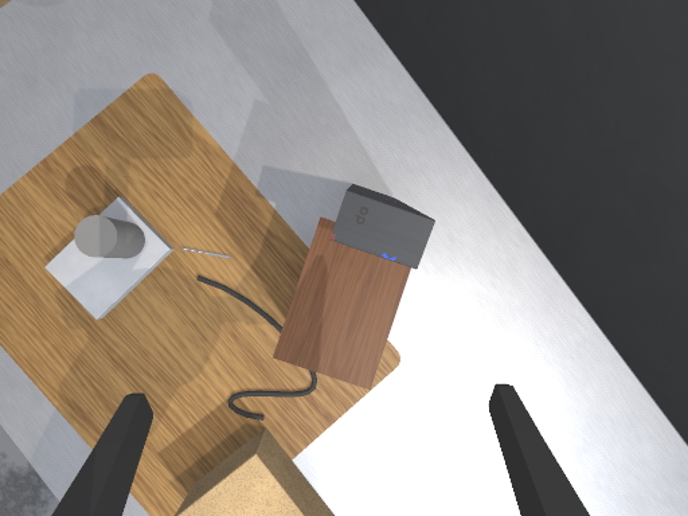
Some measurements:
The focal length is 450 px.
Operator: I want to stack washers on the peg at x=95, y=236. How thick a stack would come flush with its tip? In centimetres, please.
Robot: 6.1 centimeters
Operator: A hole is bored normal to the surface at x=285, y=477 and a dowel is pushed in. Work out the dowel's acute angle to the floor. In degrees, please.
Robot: 0°
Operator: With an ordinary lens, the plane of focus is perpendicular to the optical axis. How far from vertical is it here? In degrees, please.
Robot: 88°
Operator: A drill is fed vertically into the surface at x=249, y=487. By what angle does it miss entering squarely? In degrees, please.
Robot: 0°
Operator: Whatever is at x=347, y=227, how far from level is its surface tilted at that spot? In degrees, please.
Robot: 12°
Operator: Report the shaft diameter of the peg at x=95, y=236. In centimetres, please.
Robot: 3.8 centimeters
